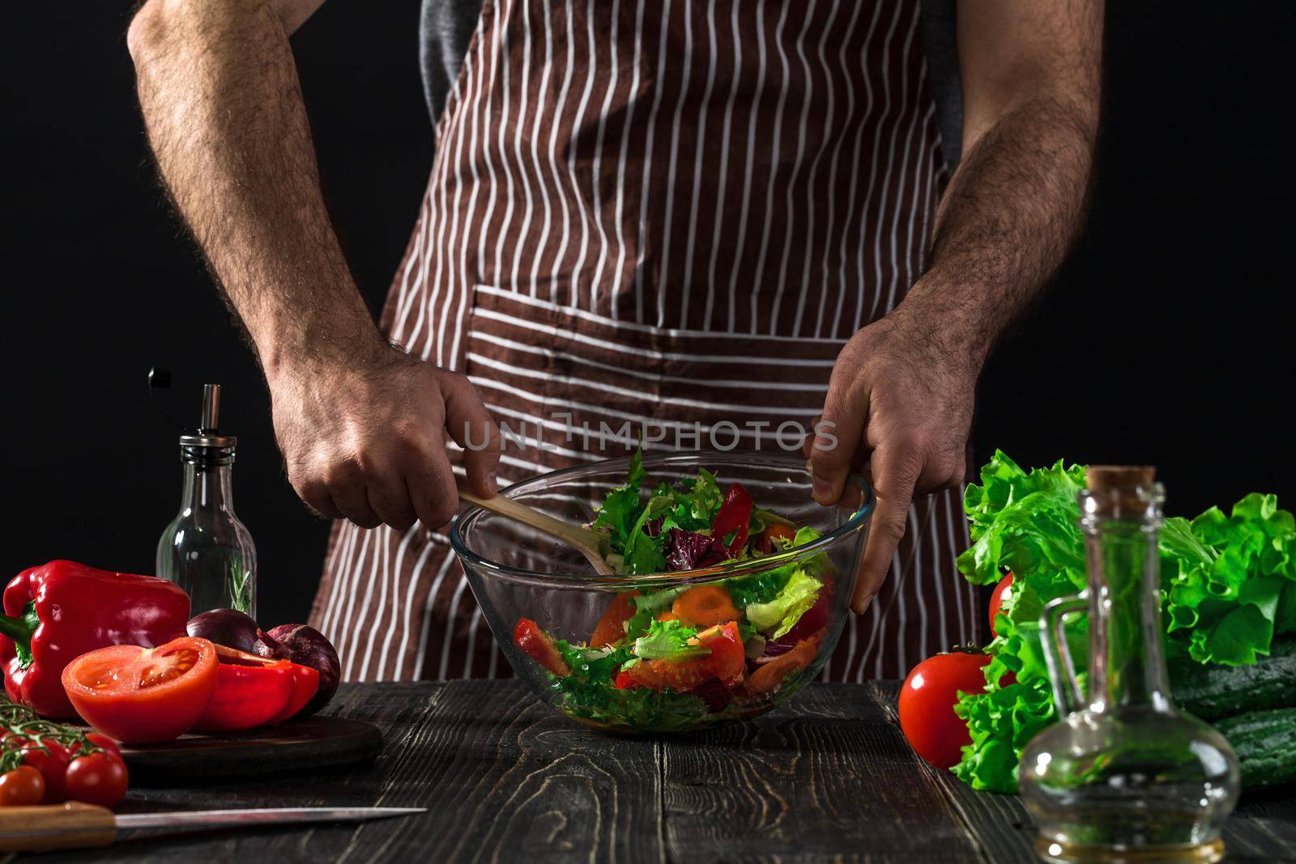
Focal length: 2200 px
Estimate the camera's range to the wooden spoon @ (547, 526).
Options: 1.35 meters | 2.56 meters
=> 1.35 meters
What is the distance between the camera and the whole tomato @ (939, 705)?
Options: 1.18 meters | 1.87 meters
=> 1.18 meters
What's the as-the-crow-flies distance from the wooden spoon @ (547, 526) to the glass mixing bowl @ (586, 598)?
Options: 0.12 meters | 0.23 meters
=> 0.12 meters
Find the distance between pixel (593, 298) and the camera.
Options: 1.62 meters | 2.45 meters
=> 1.62 meters
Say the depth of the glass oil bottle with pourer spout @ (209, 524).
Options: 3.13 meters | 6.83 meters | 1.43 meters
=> 1.43 meters
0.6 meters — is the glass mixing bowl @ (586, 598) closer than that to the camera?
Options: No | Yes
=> No
